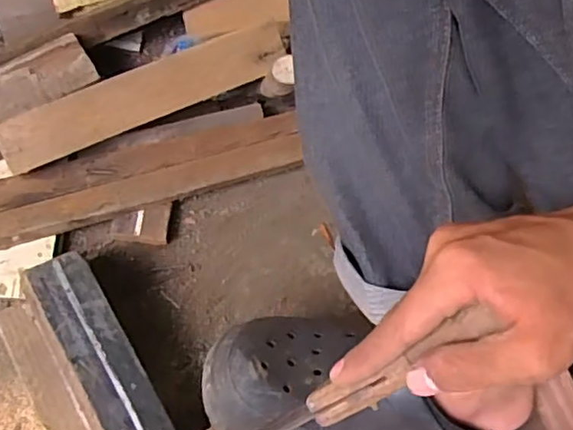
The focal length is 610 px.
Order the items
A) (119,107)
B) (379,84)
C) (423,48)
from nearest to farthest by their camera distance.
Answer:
(423,48)
(379,84)
(119,107)

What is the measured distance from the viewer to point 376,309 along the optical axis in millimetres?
451

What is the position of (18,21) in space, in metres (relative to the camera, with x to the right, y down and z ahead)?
(-0.305, -0.219, 0.672)

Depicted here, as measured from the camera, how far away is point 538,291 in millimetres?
266

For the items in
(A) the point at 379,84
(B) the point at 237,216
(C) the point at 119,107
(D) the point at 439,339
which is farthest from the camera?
(B) the point at 237,216

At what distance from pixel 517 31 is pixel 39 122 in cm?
45.8

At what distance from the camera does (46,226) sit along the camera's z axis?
0.610m

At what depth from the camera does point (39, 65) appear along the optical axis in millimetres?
621

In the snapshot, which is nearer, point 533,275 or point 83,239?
point 533,275

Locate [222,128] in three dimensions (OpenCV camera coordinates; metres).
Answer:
(-0.070, -0.094, 0.656)

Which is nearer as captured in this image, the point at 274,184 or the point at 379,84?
the point at 379,84

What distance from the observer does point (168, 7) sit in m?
0.685

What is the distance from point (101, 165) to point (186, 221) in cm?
10.8

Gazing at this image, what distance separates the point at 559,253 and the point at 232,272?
41.6 centimetres

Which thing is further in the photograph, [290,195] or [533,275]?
[290,195]

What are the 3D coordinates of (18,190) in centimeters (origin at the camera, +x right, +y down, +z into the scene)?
(-27.3, -2.5, 61.0)

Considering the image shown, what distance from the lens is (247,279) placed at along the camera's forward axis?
0.648 metres

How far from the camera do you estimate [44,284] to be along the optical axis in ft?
1.743

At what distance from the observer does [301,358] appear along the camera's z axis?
19.07 inches

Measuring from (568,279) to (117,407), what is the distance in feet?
1.249

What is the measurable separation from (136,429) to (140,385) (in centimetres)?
3.6

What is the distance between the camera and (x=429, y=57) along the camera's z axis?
33.8 centimetres

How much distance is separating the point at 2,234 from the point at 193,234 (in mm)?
193
